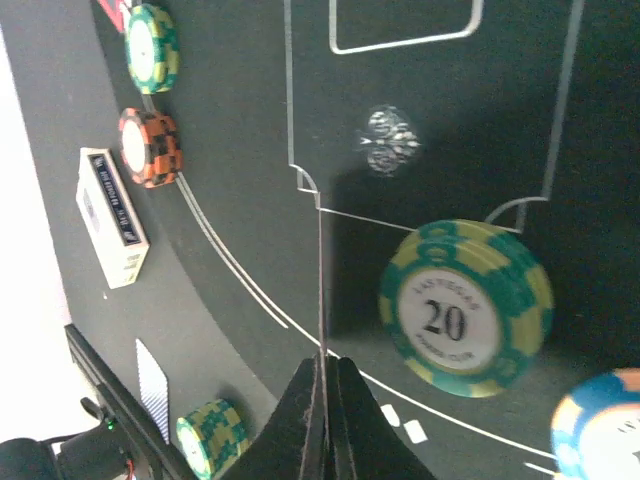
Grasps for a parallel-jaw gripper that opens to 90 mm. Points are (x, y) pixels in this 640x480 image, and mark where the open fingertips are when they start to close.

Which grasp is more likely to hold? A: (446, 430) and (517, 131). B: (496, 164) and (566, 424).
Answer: A

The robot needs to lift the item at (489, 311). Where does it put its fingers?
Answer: [[391, 203], [555, 413]]

